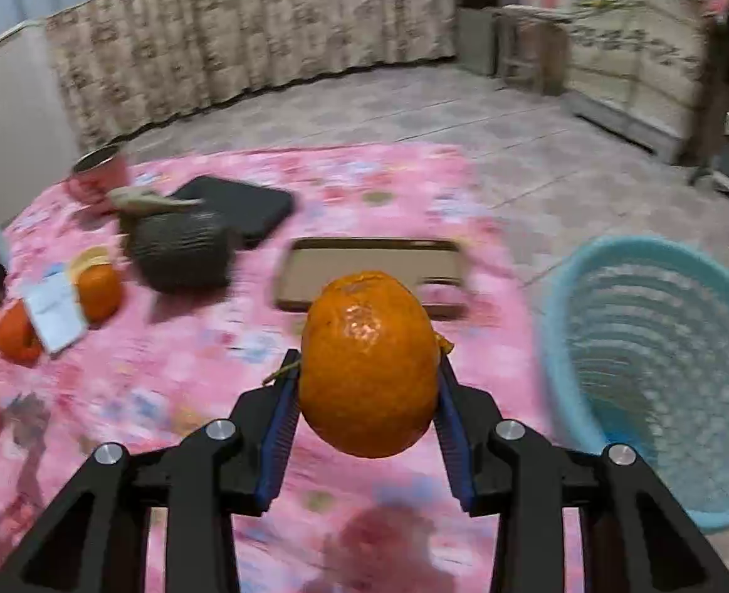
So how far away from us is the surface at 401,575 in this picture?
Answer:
Around 6.1 in.
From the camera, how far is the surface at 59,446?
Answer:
Approximately 7.7 in.
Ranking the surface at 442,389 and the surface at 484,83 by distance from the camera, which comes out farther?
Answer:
The surface at 484,83, I'd say.
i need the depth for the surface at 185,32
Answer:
The depth is 65.2 in.
